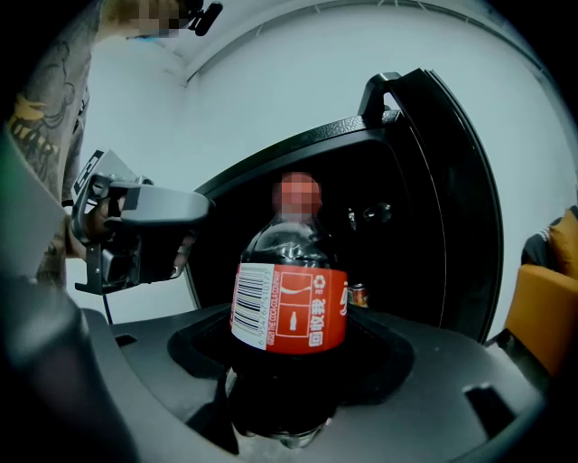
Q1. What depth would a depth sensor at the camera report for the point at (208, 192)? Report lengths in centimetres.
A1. ~18.8 centimeters

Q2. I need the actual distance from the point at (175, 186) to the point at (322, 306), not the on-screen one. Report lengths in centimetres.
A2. ~104.9 centimeters

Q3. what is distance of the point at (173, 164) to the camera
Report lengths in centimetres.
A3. ~72.5 centimeters

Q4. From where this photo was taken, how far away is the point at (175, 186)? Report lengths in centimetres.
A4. ~70.9 centimeters

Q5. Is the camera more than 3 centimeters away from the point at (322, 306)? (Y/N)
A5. Y

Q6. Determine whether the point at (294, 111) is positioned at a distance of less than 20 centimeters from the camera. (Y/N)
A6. N

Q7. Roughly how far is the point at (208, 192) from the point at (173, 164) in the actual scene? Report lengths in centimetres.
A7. ~96.2 centimeters

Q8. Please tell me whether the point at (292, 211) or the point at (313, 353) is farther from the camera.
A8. the point at (292, 211)

